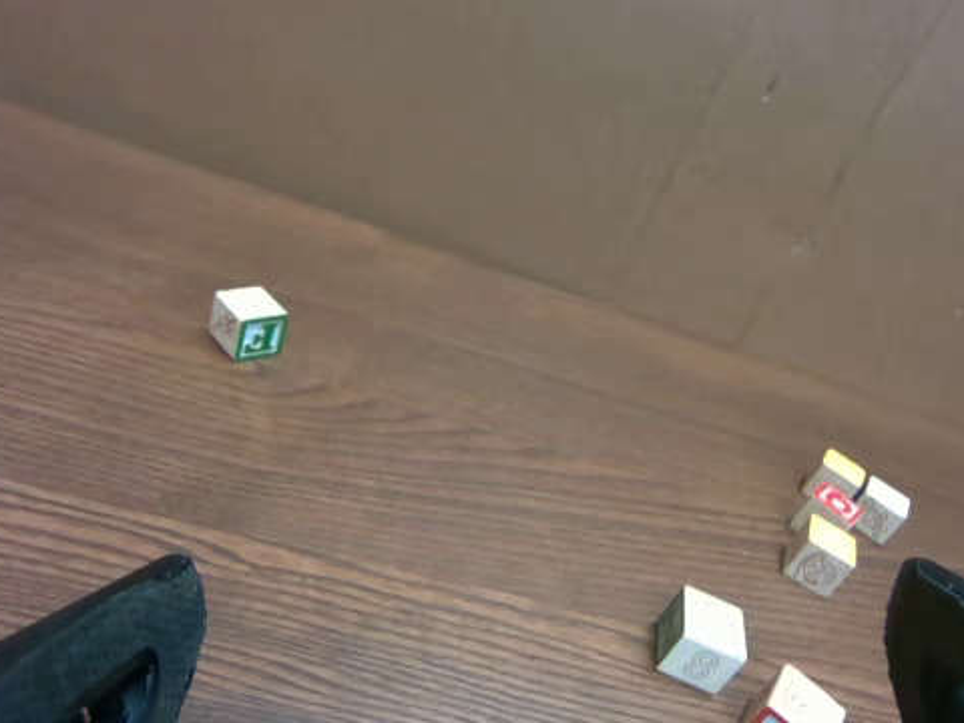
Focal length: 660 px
Ignoring sideways offset, the white block at (x=822, y=549) is ahead of the fingertips along the gripper's axis by 22.3 centimetres.
For the fingertips to be even with the pale block at (x=884, y=503), the arm must advance 29.4 centimetres.
The white block at (x=822, y=549) lies to the gripper's right.
Laterally, the pale block at (x=884, y=503) lies away from the gripper tips by 24.4 centimetres to the right.
